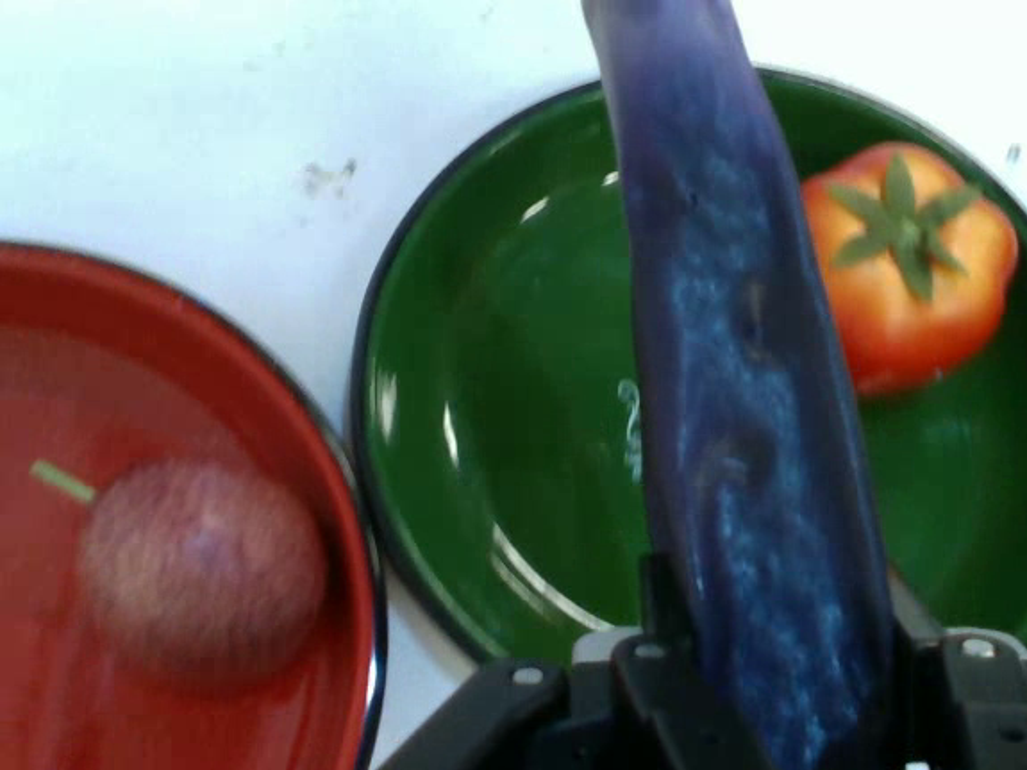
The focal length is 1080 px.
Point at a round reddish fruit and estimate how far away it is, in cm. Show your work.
Location: (200, 561)
Opposite edges: (192, 679), (214, 459)
Apparent size = √((214 − 192)² + (679 − 459)²) = 221 px
True size ≈ 5.7 cm
Depth = focal length × true size ÷ apparent size = 1080 × 5.7 ÷ 221 = 27.9 cm
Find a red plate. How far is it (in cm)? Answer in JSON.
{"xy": [108, 769], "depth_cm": 30.6}
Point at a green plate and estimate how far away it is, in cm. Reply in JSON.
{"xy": [483, 465], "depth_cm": 33.6}
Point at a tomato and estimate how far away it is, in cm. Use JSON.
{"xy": [911, 261], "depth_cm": 29.8}
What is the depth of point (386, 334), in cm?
31.8
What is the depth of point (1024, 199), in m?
0.379
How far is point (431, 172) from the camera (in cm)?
37.1
